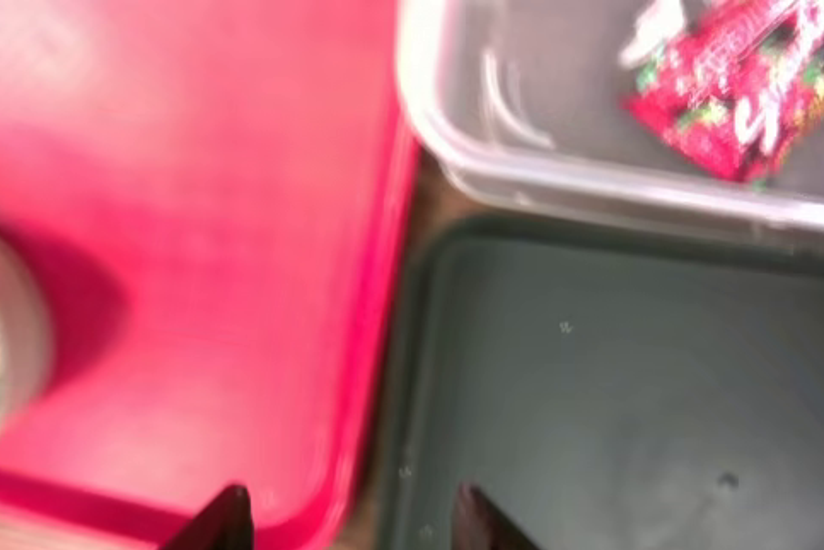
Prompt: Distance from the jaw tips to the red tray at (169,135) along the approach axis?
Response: Approximately 166 mm.

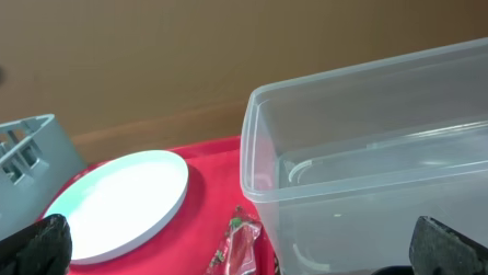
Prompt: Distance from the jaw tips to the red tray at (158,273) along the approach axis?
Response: Approximately 162 mm.

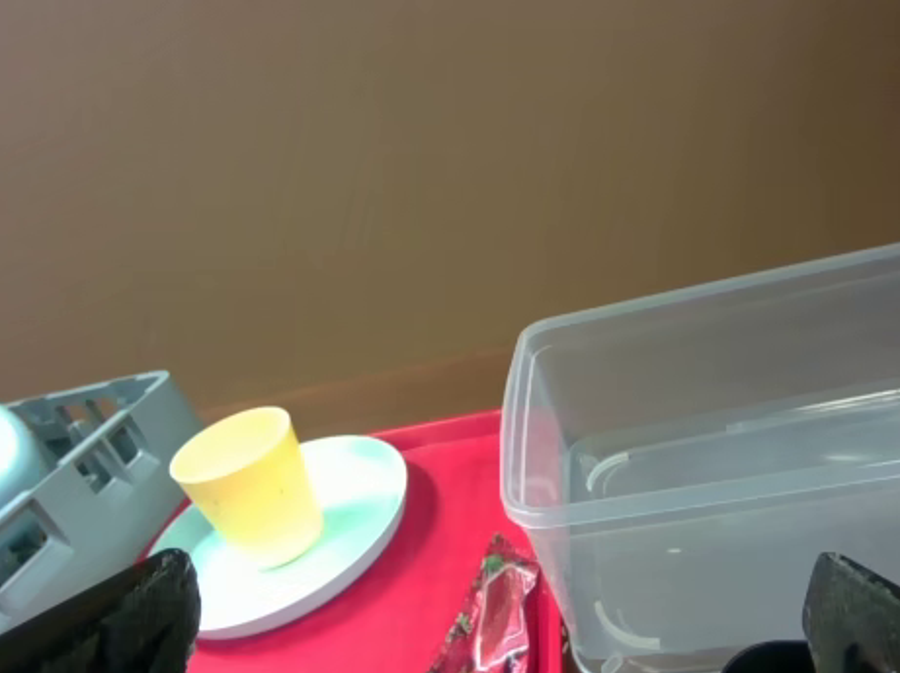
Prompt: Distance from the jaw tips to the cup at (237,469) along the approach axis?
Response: Approximately 228 mm.

